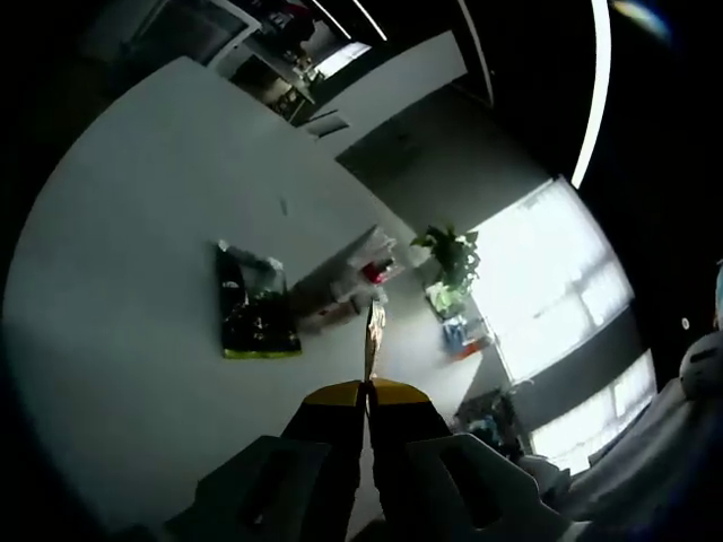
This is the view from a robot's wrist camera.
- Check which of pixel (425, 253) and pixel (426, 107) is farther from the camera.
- Pixel (426, 107).
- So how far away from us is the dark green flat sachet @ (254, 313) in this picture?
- About 0.275 meters.
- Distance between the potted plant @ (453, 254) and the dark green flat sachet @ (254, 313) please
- About 1.043 meters.
